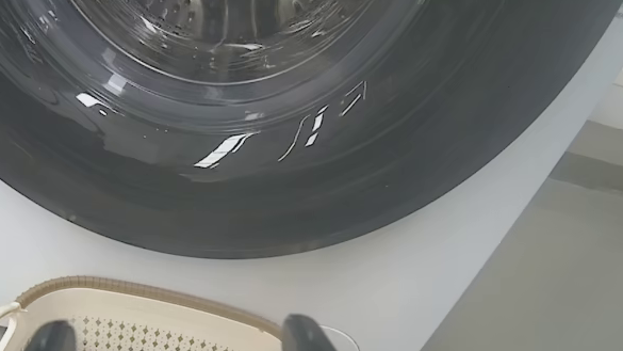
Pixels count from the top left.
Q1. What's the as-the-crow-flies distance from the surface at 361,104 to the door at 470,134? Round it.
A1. 7 centimetres

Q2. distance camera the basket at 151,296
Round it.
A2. 47 centimetres

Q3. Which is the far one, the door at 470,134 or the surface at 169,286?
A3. The surface at 169,286

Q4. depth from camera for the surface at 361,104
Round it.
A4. 37 centimetres

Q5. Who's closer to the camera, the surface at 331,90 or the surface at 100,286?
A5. The surface at 331,90

